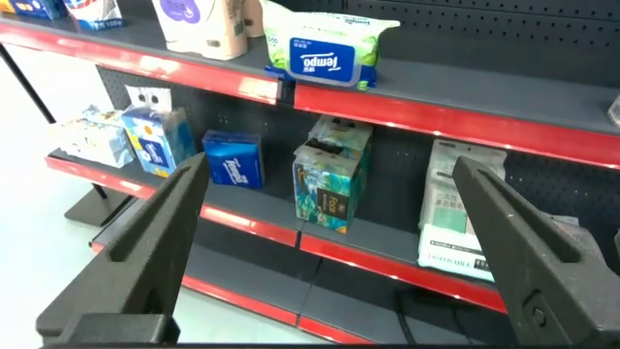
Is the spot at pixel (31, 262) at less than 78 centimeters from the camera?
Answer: no
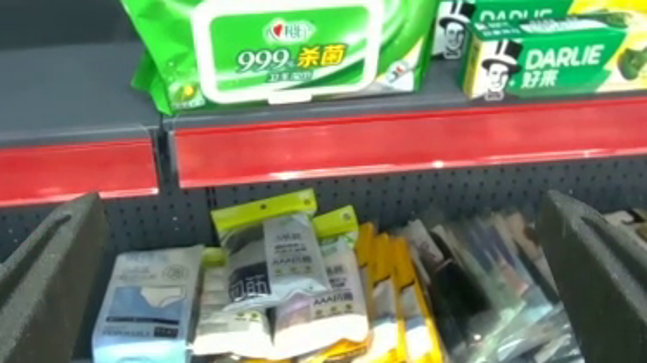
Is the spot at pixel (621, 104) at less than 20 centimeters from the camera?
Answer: no
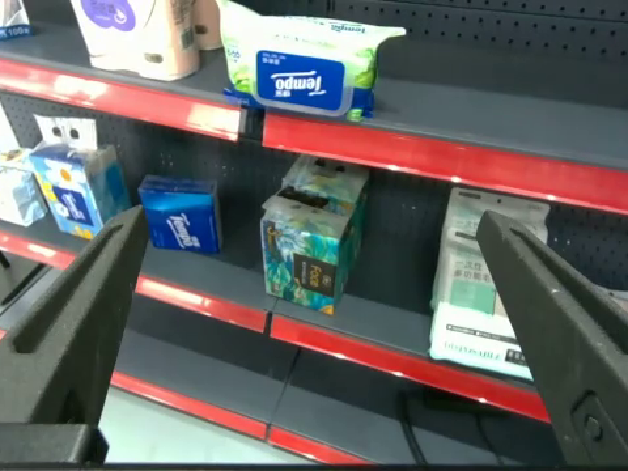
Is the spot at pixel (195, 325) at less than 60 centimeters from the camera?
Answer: no
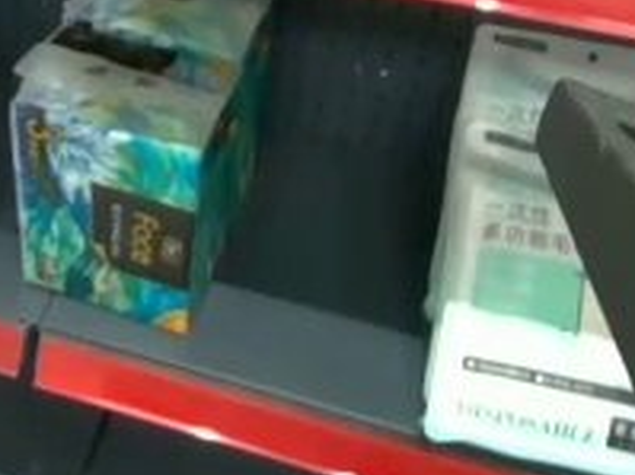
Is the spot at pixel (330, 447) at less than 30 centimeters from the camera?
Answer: no
